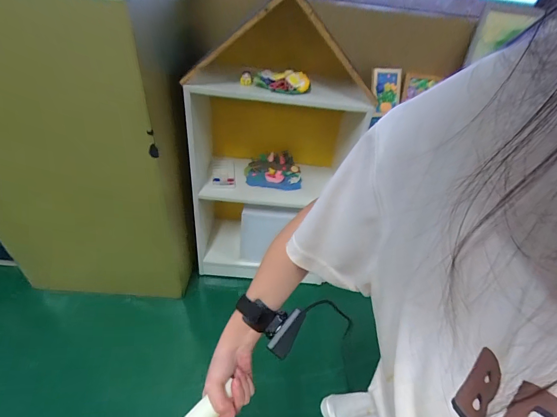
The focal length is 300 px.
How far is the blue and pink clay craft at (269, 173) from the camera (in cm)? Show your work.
Opposite edges: (244, 170), (300, 170)
True span ≈ 24.8 cm
Span in the image = 300 - 244 = 56 px
Distance = focal length · true span / span in the image = 300 · 24.8 / 56 = 132.9 cm
